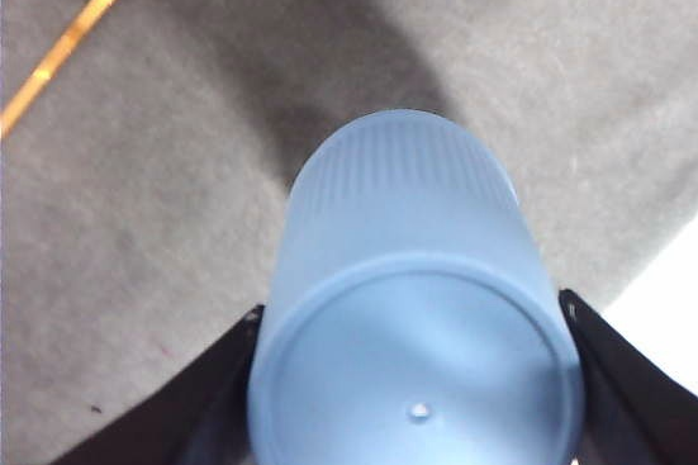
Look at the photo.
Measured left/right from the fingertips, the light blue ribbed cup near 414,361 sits 1 millimetre to the left.
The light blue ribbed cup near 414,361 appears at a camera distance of 89 millimetres.
